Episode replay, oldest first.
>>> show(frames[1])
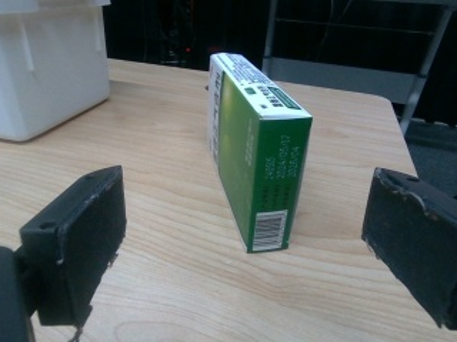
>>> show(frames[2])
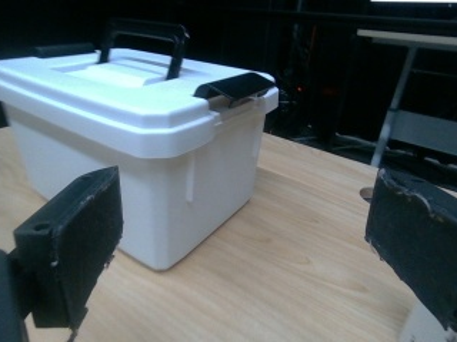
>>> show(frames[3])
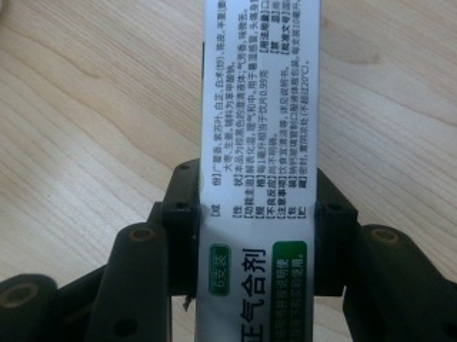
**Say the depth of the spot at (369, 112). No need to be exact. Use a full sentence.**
In this image, the depth of the spot at (369, 112) is roughly 17 cm.

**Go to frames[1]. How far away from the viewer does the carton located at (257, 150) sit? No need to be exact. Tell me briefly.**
The depth of the carton located at (257, 150) is 16 cm.

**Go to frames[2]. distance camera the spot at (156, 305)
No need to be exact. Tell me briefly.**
The depth of the spot at (156, 305) is 24 cm.

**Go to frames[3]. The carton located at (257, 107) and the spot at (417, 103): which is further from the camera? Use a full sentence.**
Seen from the camera, of the carton located at (257, 107) and the spot at (417, 103) the further one is the spot at (417, 103).

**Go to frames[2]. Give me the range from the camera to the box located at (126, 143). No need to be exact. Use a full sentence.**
The box located at (126, 143) lies at roughly 19 cm from the camera.

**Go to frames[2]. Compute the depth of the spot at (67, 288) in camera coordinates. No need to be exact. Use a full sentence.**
Relative to the camera, the spot at (67, 288) sits at a depth of 6 cm.

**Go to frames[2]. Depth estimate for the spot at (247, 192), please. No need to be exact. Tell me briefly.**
The scene depth at the spot at (247, 192) is 35 cm.

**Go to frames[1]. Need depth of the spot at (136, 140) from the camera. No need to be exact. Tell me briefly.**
The spot at (136, 140) sits 32 cm from the camera.

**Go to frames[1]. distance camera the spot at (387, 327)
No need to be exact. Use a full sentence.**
In camera coordinates, the spot at (387, 327) has a depth of 16 cm.

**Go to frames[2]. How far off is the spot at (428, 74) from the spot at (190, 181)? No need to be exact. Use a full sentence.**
As the crow flies, the spot at (190, 181) to the spot at (428, 74) is 169 cm.

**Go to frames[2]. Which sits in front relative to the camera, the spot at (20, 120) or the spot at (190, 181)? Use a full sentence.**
Comparing the spot at (20, 120) with the spot at (190, 181), the nearer to the camera is the spot at (190, 181).

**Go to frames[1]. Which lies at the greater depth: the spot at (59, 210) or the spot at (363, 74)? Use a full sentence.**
Of the spot at (59, 210) and the spot at (363, 74), the camera is farther from the spot at (363, 74).

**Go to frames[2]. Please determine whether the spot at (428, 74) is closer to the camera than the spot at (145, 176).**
No.

